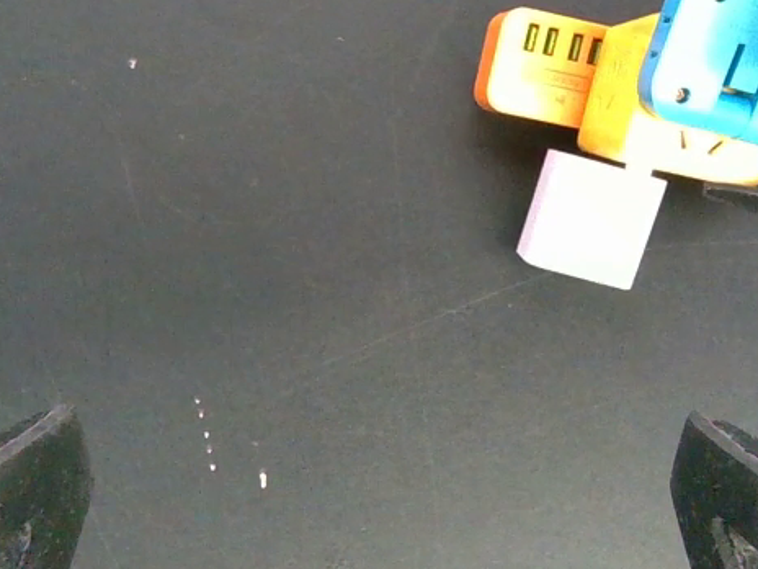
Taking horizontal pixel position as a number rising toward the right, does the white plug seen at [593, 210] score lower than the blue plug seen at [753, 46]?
Yes.
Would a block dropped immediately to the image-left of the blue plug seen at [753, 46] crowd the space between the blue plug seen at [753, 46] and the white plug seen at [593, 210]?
Yes.
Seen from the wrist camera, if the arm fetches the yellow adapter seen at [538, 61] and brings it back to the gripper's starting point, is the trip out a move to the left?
No.
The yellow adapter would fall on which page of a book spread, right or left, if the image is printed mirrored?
Left.
